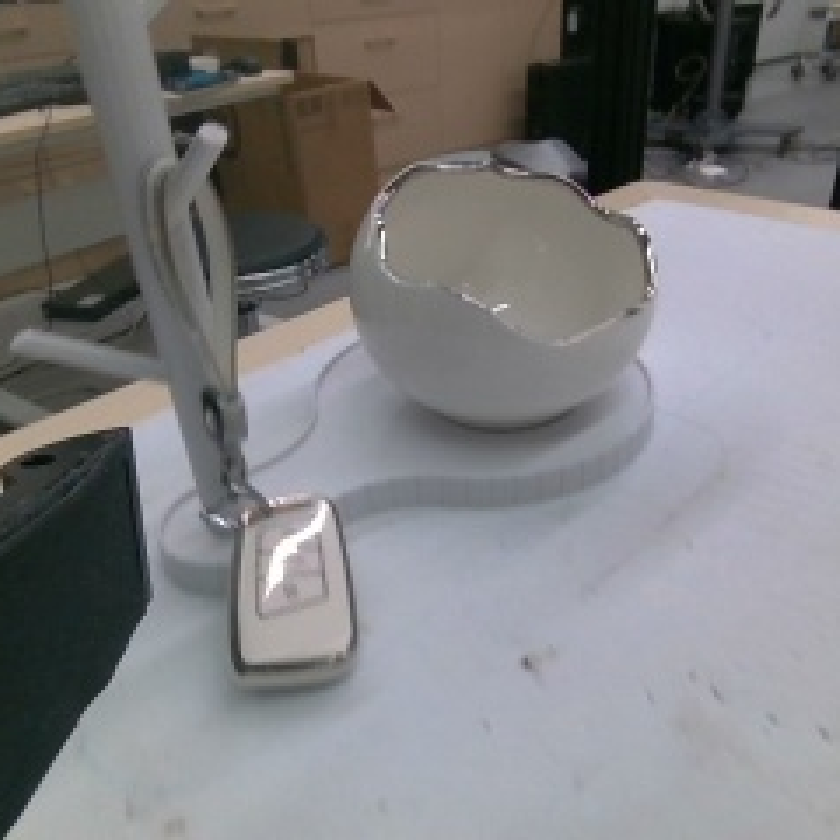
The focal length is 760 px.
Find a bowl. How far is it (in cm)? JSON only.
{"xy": [498, 278], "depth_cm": 39.1}
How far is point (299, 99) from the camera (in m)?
2.045
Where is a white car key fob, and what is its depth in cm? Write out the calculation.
Position in the image: (292, 635)
Opposite edges: (232, 593), (351, 593)
Size in the image = 351 − 232 = 119 px
True size ≈ 4.1 cm
Depth = focal length × true size / size in the image = 760 × 4.1 / 119 = 26.2 cm
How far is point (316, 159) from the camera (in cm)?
215.2
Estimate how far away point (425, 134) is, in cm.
306.8
